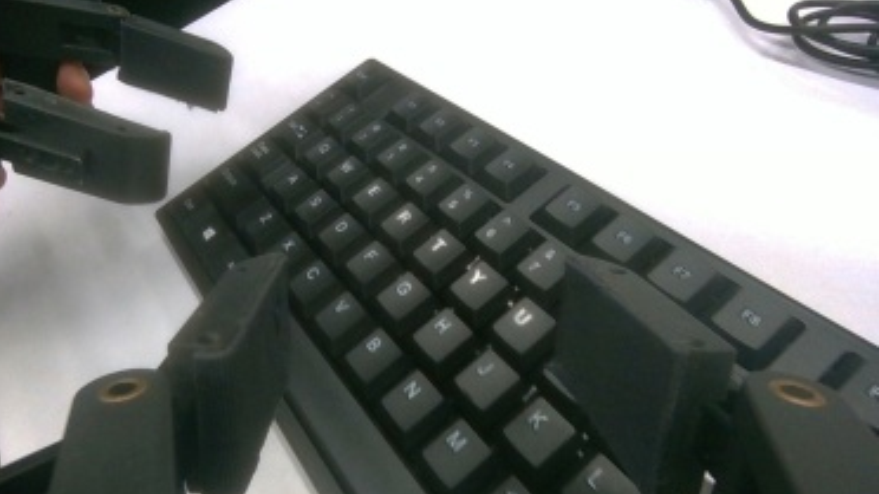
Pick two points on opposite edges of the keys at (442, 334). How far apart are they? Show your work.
Actual size ~ 1.4 cm
Edges: (423, 351), (459, 320)
Size in pixels = sqrt((459 - 423)**2 + (351 - 320)**2) = 48 px
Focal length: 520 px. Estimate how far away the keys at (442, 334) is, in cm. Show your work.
Depth = focal length * actual size / size in pixels = 520 * 1.4 / 48 = 15.2 cm
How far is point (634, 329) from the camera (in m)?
0.077
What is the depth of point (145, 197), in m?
0.150
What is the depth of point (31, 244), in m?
0.264
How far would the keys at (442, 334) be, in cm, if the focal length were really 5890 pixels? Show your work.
Depth = focal length * actual size / size in pixels = 5890 * 1.4 / 48 = 171.8 cm
